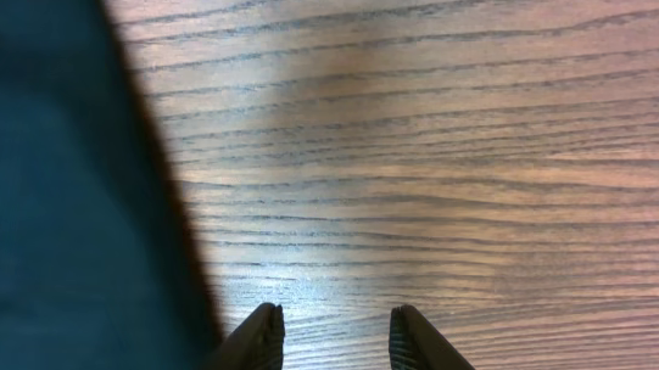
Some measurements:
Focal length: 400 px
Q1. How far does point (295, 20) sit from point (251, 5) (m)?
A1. approx 0.015 metres

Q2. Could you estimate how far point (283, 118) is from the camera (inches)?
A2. Somewhere near 5.7 inches.

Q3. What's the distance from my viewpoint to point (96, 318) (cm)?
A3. Close to 17.8 centimetres.

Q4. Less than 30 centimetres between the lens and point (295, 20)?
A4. Yep

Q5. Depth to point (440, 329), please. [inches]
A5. Depth: 7.2 inches.

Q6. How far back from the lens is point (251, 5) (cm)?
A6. Point (251, 5) sits about 12.9 centimetres away.

